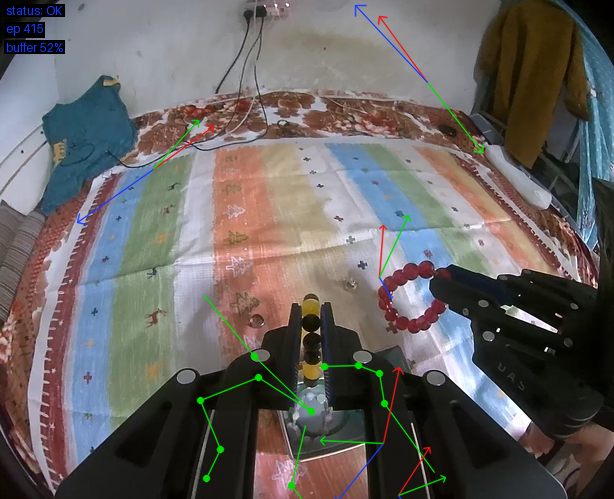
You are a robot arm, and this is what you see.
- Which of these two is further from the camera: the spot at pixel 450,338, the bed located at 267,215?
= bed located at 267,215
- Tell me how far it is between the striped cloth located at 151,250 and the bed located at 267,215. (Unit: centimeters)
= 22.7
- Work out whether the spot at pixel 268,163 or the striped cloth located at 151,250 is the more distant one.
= spot at pixel 268,163
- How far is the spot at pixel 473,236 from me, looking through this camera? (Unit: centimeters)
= 46.5
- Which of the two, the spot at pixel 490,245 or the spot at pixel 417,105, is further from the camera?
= spot at pixel 417,105
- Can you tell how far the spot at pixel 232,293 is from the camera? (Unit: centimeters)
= 32.5
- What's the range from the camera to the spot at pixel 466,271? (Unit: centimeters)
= 14.4
